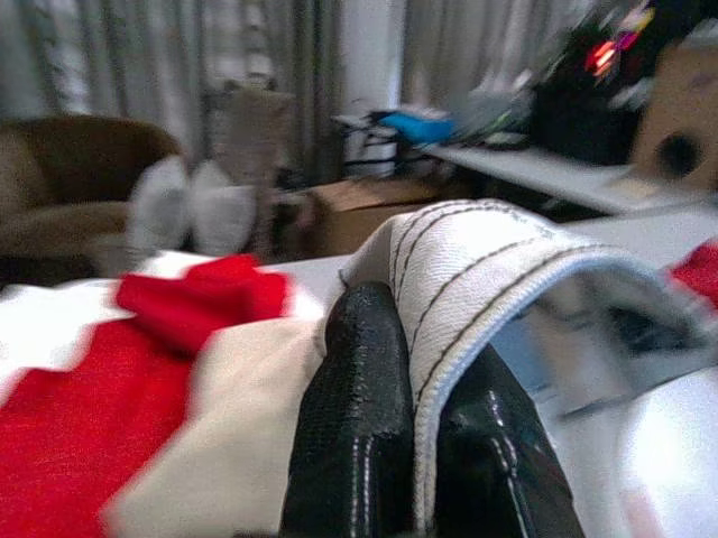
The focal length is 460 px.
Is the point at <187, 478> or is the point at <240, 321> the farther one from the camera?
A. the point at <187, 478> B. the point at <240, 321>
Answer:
B. the point at <240, 321>
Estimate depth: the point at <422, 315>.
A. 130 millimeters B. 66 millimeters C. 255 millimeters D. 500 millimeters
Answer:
B. 66 millimeters
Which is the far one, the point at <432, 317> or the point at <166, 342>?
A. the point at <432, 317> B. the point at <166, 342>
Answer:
B. the point at <166, 342>
